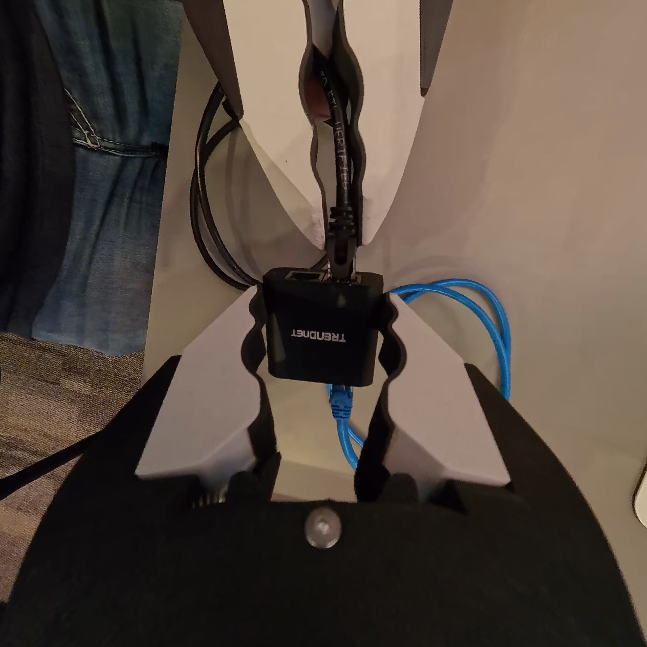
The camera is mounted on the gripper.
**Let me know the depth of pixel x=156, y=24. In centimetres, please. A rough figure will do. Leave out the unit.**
27

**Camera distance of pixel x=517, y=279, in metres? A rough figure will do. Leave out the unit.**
0.25

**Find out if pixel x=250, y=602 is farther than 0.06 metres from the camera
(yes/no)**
No.

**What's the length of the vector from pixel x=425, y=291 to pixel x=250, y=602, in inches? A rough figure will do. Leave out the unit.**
9

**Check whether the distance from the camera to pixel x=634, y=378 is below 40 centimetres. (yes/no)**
Yes.

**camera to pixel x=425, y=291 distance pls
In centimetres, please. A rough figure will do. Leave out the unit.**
25

